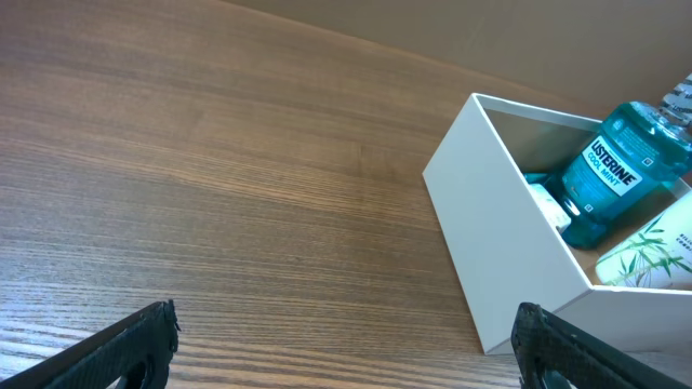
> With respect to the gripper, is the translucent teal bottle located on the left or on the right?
right
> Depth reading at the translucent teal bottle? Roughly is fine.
296 mm
